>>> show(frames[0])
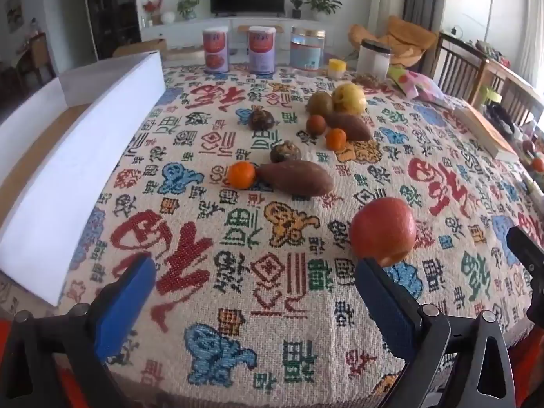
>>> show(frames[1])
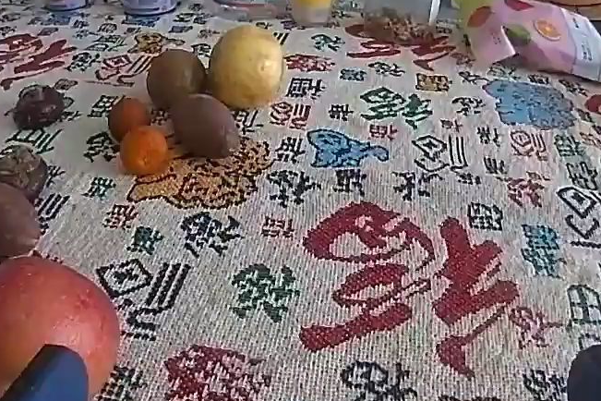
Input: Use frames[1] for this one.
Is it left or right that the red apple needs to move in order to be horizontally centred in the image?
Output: right
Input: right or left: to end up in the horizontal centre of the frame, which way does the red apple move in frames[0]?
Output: left
